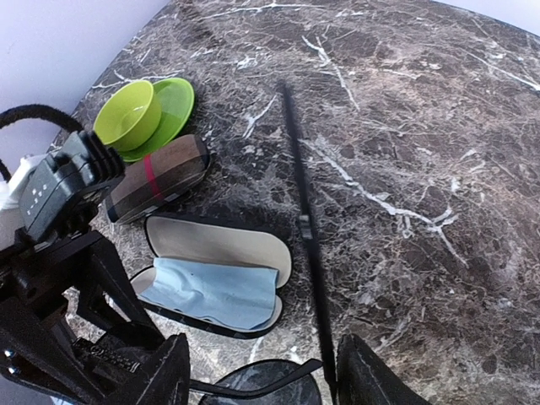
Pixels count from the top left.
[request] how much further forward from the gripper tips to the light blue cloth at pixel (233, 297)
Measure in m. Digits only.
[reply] 0.130
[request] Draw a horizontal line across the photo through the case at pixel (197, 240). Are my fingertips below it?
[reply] Yes.
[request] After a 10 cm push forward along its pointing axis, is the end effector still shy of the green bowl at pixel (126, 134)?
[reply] Yes.
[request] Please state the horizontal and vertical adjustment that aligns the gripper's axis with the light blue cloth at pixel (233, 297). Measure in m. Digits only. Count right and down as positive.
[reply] -0.027, 0.100
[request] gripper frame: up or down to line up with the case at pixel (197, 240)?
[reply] down
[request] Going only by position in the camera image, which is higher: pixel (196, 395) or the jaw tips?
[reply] The jaw tips.
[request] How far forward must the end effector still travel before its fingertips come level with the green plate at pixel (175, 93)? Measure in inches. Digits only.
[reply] 14.3
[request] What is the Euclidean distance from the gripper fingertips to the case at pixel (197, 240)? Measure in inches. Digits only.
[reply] 7.3
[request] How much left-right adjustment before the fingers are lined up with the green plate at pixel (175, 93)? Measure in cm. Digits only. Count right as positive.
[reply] -13.1
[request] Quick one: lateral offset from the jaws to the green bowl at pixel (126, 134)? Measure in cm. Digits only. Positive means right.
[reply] -17.3
